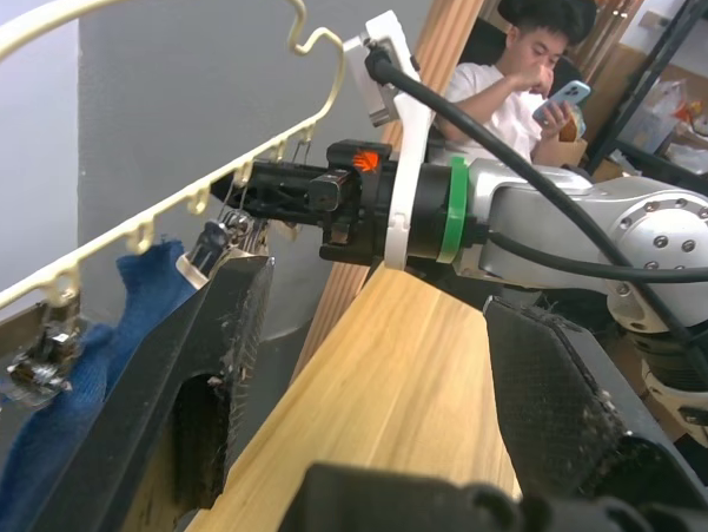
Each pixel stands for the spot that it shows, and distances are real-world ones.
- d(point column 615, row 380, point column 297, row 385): 16.7 inches
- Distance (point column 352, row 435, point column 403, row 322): 7.1 inches
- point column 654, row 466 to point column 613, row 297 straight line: 7.1 inches
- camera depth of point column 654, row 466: 2.3 inches
